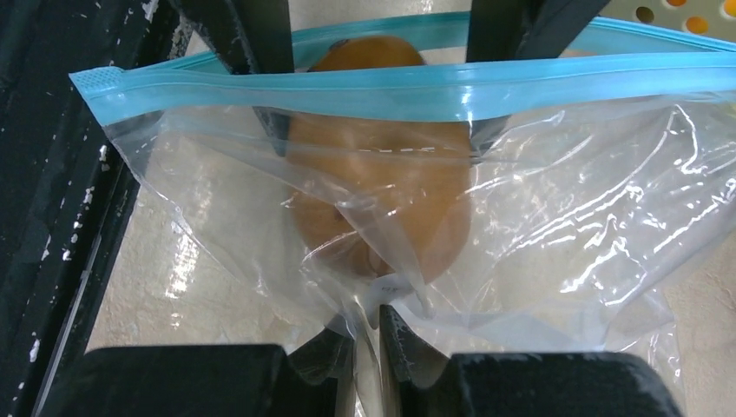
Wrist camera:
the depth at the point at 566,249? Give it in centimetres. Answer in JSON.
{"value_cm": 19.0}
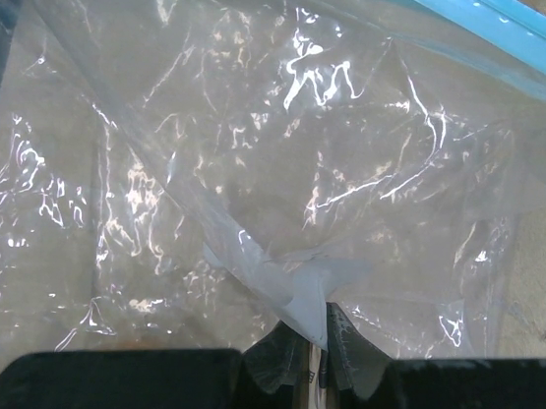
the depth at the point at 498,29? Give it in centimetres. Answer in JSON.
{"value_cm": 10.7}
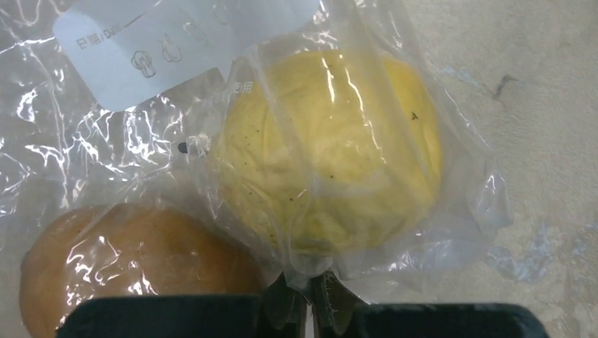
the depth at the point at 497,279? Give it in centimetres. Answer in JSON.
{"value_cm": 16.6}
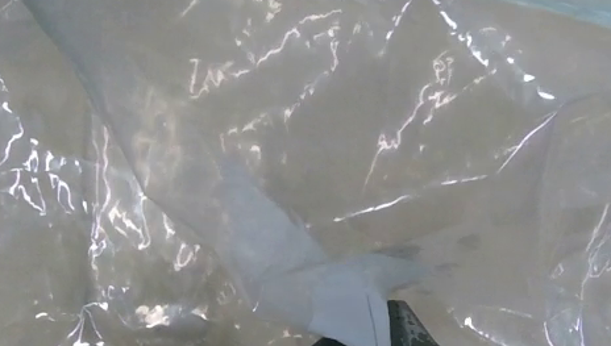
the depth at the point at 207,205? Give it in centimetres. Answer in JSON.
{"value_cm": 18.6}
